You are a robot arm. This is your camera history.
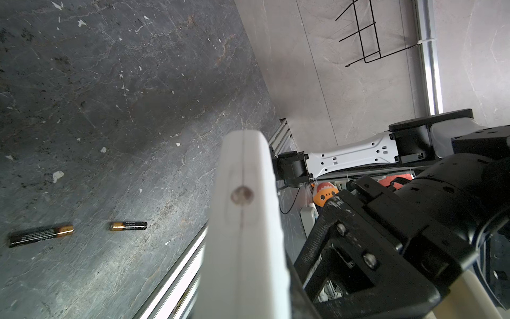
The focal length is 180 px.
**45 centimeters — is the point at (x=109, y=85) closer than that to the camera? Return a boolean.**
true

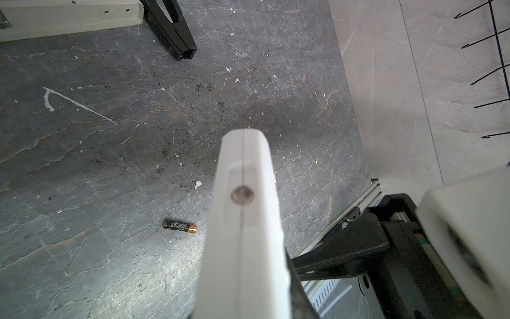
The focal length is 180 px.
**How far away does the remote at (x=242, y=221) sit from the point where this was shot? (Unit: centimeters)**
5.9

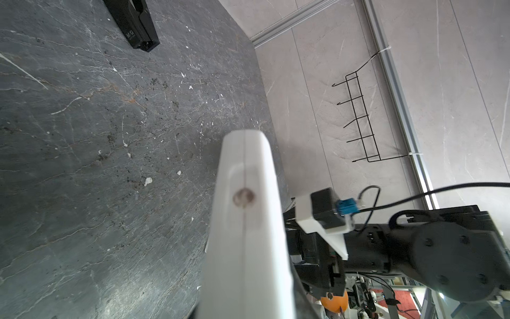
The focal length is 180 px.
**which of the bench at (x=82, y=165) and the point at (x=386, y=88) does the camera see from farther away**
point at (x=386, y=88)

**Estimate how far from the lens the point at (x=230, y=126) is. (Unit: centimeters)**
46.5

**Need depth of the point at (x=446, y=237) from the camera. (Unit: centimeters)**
16.0

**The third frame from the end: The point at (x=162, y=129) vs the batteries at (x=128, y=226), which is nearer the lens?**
batteries at (x=128, y=226)

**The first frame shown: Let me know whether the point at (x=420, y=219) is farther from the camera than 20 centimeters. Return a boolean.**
false

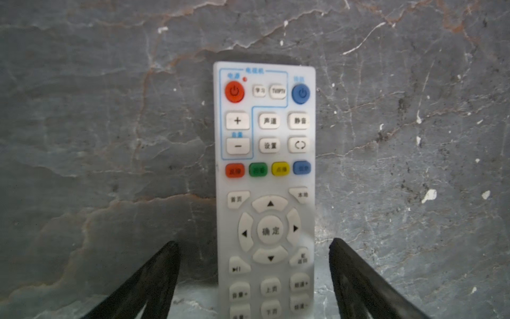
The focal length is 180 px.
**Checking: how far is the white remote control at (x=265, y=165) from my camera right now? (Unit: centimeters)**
8.2

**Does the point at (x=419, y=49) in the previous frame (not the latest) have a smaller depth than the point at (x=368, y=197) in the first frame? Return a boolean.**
false

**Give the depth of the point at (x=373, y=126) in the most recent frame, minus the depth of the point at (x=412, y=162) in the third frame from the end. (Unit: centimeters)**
-49.3

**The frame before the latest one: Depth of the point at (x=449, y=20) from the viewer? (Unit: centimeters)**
60.6

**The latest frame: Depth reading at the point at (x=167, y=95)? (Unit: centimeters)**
9.0

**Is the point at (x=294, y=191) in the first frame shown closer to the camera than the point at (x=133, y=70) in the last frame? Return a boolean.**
false

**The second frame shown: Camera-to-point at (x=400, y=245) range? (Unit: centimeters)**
10.1

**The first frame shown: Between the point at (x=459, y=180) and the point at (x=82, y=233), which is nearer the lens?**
point at (x=459, y=180)

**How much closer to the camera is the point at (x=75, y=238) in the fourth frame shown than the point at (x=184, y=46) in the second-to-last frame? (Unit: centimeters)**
28.4

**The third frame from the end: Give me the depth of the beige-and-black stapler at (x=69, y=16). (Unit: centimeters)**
20.0

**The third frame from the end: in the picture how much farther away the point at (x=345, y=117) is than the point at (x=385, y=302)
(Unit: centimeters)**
48.5

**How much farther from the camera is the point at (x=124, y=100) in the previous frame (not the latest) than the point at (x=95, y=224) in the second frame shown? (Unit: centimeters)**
3.4

